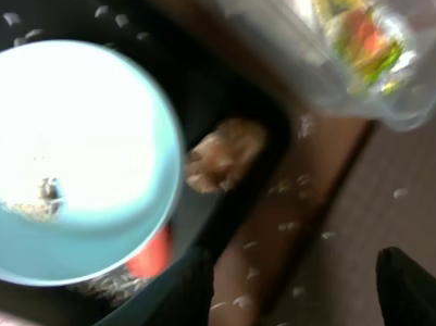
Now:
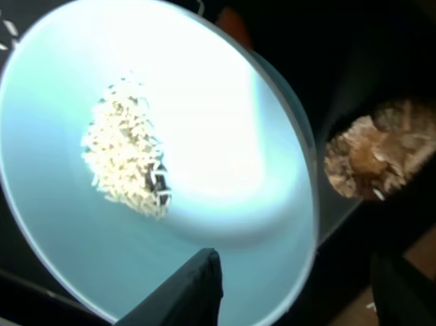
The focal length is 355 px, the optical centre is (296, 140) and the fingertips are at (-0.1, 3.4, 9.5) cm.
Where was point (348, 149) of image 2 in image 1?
[199, 157]
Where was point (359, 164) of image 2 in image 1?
[208, 168]
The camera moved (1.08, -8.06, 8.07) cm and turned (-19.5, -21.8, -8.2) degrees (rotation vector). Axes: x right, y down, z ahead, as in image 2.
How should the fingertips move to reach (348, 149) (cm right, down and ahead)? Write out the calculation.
In image 1: (199, 157)
Lens distortion: small
With the camera's turn undone = (199, 157) rotated by (19.5, 21.8, 8.2) degrees = (344, 29)
Parallax in y = 29 - 149 = -120 px
Pixels from centre = 29 - 140 = -111 px
Depth = (focal length * move down - pixels from centre * move ahead) / parallax = (355 * (-8.06) - (-111) * 8.07) / (-120) = (-2861.3 - (-895.77)) / (-120) = -1965.53 / (-120) = 16.4 cm
Right of the camera = (x - centre x) * depth / focal length = (348 - 296) * 16.4 / 355 = 2.4 cm
Down from the camera = (y - centre y) * depth / focal length = (149 - 140) * 16.4 / 355 = 0.4 cm
From the fingertips = (right, down, depth) - fingertips = (2.4, 0.4, 16.4) - (-0.1, 3.4, 9.5) = (2.5, -3.0, 6.9) cm
If I closed now, would that point be between the fingertips? no
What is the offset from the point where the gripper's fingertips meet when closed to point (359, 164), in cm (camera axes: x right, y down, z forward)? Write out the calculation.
In image 1: (208, 168)
Lens distortion: small
With the camera's turn undone = (208, 168) rotated by (19.5, 21.8, 8.2) degrees = (351, 41)
Parallax in y = 41 - 164 = -123 px
Pixels from centre = 41 - 140 = -99 px
Depth = (focal length * move down - pixels from centre * move ahead) / parallax = (355 * (-8.06) - (-99) * 8.07) / (-123) = (-2861.3 - (-798.93)) / (-123) = -2062.37 / (-123) = 16.8 cm
Right of the camera = (x - centre x) * depth / focal length = (359 - 296) * 16.8 / 355 = 3.0 cm
Down from the camera = (y - centre y) * depth / focal length = (164 - 140) * 16.8 / 355 = 1.1 cm
From the fingertips = (right, down, depth) - fingertips = (3.0, 1.1, 16.8) - (-0.1, 3.4, 9.5) = (3.1, -2.3, 7.3) cm
If I closed now, would that point be between the fingertips? no
